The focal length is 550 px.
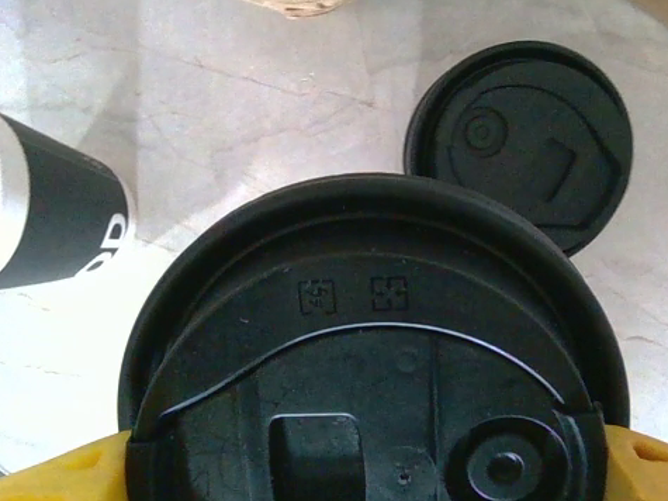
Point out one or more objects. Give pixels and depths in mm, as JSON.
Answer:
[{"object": "black lid", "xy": [366, 383], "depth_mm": 79}]

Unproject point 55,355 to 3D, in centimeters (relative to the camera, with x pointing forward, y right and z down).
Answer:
(31.5, -15.6, 5.9)

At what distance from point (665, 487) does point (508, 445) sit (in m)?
0.02

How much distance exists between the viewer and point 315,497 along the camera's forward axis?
0.278 ft

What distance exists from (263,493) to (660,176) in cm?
25.0

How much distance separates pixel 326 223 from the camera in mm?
89

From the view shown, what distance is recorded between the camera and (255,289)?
7.9cm

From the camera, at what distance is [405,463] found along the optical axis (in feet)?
0.26

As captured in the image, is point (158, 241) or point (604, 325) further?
point (158, 241)

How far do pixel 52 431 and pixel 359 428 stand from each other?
0.29 metres

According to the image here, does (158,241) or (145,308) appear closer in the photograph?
(145,308)

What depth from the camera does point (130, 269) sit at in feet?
1.01

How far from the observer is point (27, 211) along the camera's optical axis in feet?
0.69

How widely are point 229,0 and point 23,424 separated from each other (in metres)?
0.26

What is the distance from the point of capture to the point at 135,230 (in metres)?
0.31

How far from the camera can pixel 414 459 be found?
80mm

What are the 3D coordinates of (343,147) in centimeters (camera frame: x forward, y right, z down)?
(28.7, 0.5, -5.3)
